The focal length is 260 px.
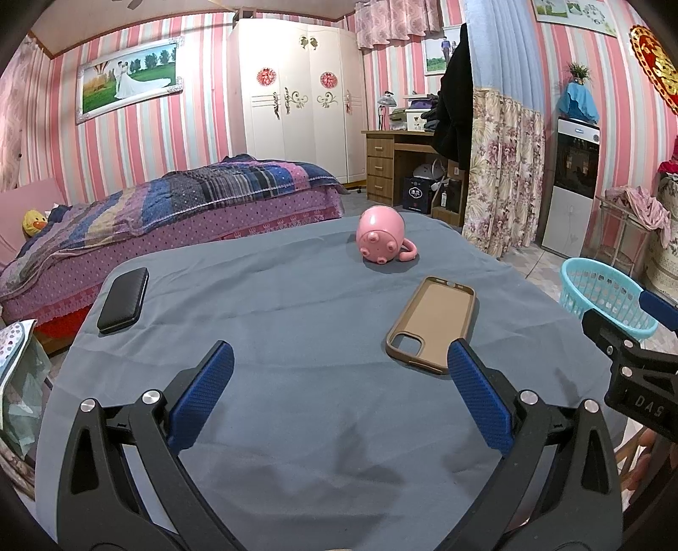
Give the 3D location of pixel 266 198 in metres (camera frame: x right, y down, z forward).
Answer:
(-0.344, -0.340, 1.182)

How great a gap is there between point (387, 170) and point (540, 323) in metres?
2.357

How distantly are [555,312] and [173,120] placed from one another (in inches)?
130.75

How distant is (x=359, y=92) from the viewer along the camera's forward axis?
8.929ft

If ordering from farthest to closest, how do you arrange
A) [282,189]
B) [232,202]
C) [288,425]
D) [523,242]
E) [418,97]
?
[418,97]
[523,242]
[282,189]
[232,202]
[288,425]

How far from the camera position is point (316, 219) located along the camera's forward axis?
1.387m

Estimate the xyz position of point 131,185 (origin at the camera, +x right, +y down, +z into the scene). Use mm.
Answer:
(-2291, -938, 2115)

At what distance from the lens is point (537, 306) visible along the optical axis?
0.927 ft

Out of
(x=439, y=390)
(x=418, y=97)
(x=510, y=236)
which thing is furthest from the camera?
(x=418, y=97)

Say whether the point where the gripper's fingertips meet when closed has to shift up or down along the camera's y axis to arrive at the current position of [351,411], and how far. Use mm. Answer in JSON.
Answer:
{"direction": "down", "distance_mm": 81}

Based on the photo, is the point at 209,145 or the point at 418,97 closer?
the point at 418,97

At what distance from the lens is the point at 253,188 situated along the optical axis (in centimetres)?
115.0

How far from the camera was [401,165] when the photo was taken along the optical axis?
7.567 feet

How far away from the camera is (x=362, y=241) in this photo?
39.3 centimetres

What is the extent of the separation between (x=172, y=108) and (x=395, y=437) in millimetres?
3289

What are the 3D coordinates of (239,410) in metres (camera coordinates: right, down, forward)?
(-0.085, 0.122, 0.191)

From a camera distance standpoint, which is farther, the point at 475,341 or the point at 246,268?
the point at 246,268

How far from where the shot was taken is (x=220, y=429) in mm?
172

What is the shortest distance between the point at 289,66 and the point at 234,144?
1093 mm

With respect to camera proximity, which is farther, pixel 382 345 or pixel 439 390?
pixel 382 345

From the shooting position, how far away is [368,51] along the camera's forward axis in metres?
2.439

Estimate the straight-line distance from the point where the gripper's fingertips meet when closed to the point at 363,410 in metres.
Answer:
0.104

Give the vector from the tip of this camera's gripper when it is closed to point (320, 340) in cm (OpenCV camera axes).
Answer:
(-1.9, 3.9, 13.8)

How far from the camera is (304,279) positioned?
372 millimetres

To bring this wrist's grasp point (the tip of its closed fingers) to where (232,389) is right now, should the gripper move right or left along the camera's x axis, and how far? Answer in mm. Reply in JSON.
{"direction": "left", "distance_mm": 98}

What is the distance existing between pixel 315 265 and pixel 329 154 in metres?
2.777

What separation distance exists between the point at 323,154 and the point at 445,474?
3.041 m
